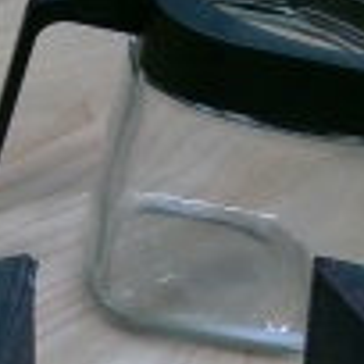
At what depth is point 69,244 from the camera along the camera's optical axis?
22.6cm

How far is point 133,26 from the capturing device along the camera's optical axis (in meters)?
0.178

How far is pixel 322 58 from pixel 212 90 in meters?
0.022

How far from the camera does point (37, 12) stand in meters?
0.182

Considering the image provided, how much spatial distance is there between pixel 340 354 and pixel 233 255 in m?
0.094

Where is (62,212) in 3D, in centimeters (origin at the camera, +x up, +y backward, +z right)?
(-1.0, -23.9, -3.7)

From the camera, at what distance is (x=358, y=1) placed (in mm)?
211

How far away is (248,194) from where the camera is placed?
179mm

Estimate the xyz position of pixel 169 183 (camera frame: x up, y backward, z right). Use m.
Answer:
(-0.001, -0.180, -0.003)

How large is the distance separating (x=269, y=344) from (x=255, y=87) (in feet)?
0.245

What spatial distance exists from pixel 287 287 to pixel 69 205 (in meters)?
0.082

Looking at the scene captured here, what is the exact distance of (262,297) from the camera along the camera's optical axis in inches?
7.62

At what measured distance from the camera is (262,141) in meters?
0.170

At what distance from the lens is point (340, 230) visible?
0.186 meters

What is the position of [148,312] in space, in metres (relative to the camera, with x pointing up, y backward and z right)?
(-0.033, -0.197, -0.009)

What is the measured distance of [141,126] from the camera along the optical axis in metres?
0.178

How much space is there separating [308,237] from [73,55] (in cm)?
18.6
